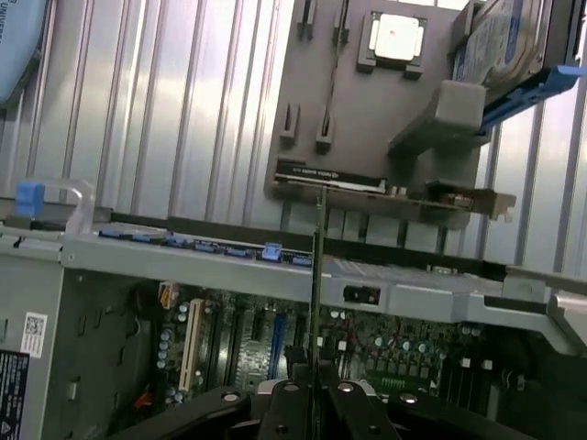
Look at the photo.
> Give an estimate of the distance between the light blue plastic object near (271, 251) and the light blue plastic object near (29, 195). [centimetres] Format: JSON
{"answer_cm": 15.1}
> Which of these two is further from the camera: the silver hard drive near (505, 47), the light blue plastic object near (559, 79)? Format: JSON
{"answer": "silver hard drive"}
